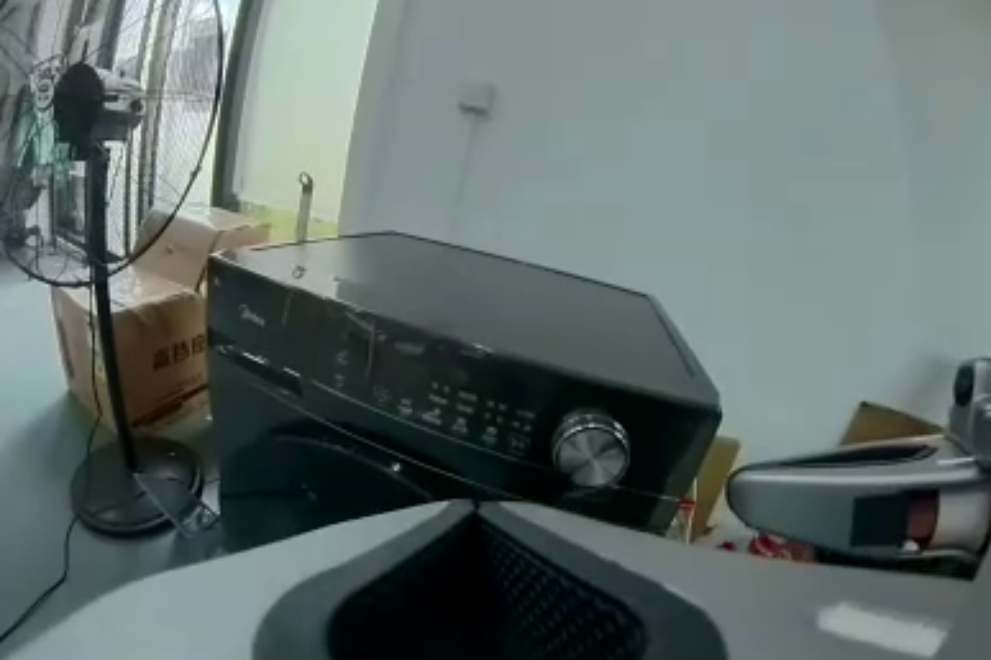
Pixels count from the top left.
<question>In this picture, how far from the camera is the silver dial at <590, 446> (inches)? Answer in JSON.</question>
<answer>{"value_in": 12.0}</answer>
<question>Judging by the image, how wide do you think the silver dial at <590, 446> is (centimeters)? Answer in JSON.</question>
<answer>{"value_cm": 6.5}</answer>
